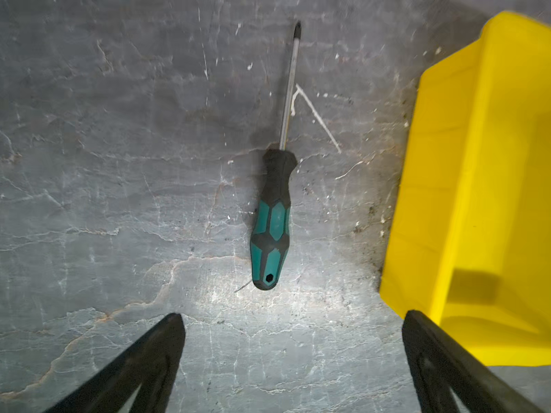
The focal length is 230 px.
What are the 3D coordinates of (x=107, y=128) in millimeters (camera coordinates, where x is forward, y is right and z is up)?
(187, -127, 56)

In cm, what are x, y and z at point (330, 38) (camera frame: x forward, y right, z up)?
(20.2, 5.0, 14.3)

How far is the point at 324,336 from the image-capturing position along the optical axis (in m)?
0.23

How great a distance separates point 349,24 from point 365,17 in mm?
19

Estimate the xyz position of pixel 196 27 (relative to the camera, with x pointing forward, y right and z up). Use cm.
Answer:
(18.7, -6.2, 13.4)

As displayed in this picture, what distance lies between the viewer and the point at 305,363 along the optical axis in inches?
9.19

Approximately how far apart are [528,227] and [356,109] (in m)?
0.23

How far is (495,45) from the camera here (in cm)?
14.7

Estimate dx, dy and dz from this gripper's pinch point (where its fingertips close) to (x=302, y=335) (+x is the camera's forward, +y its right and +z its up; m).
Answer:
(0.135, 0.021, -0.071)

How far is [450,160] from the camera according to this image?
165 mm

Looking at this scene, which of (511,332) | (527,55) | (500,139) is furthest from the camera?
(500,139)

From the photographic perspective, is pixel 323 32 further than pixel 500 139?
No

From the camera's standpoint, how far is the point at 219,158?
0.659 ft

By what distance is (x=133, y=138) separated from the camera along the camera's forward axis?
0.19m

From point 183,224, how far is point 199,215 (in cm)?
1.5

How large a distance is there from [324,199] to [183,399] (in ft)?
0.69

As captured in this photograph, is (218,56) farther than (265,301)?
No

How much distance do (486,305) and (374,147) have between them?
22.6 centimetres

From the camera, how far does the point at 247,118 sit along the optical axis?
0.657 feet

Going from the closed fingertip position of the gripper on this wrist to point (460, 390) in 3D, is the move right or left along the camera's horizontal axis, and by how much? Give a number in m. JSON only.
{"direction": "right", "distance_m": 0.041}

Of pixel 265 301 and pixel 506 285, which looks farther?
pixel 506 285

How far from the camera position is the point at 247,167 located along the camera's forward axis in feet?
0.67

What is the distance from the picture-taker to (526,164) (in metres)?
0.25

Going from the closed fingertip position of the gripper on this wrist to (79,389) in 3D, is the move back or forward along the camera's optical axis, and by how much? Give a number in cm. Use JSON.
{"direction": "back", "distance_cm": 2.7}

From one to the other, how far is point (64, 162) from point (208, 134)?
105 millimetres

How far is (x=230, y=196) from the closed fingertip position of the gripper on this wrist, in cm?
13.3

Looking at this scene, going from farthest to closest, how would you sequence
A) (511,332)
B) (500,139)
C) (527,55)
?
1. (500,139)
2. (511,332)
3. (527,55)
